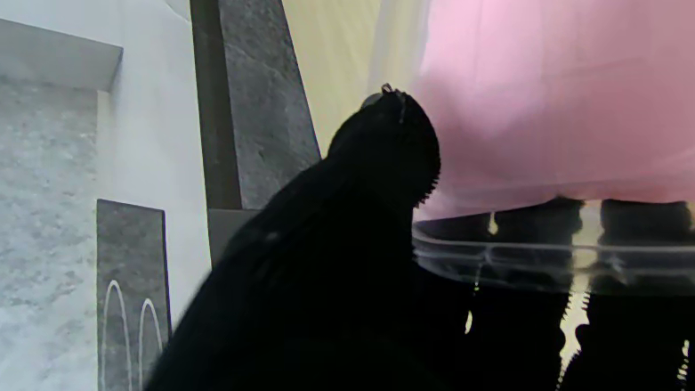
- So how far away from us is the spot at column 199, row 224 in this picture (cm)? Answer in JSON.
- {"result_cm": 38.4}
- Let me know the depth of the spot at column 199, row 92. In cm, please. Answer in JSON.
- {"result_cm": 42.5}
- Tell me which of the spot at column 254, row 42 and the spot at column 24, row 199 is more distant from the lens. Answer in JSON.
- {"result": "spot at column 254, row 42"}
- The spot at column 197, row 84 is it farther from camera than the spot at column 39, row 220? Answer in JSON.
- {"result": true}
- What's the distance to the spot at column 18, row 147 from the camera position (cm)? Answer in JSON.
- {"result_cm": 34.0}
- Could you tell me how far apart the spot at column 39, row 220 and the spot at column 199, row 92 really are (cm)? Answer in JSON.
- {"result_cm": 15.0}
